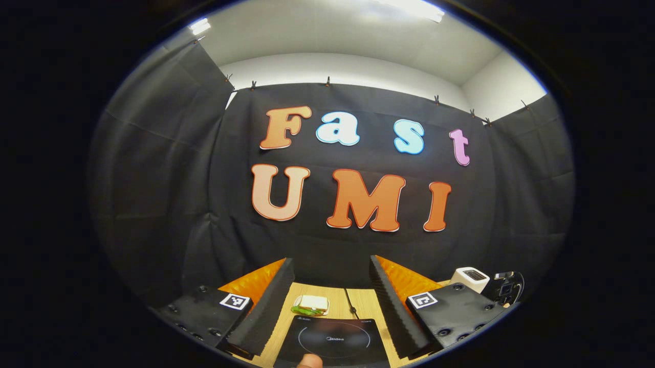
(1) How far does the camera sit from point x=314, y=206? No need to be exact. Tell me briefly.
Solution: Approximately 26 inches.
(2) Q: distance between point x=451, y=165 and point x=318, y=154? No need to be exact. Tell me briefly.
Solution: Just about 25 inches.
(3) what is distance of point x=318, y=154 to the camera
No need to be exact. Answer in a sentence.
Solution: It's 26 inches away.
(4) Where along the depth axis is point x=347, y=259, counting from the camera? No need to be exact. Tell me briefly.
Solution: 25 inches from the camera.
(5) Determine whether point x=386, y=162 is located at a distance greater than 20 inches from the camera.
Solution: Yes.
(6) What is the depth value of point x=451, y=165? No need to be exact. Tell me briefly.
Solution: 24 inches or so.
(7) Range to point x=353, y=117? No need to be exact. Tell me briefly.
Solution: Depth: 26 inches.
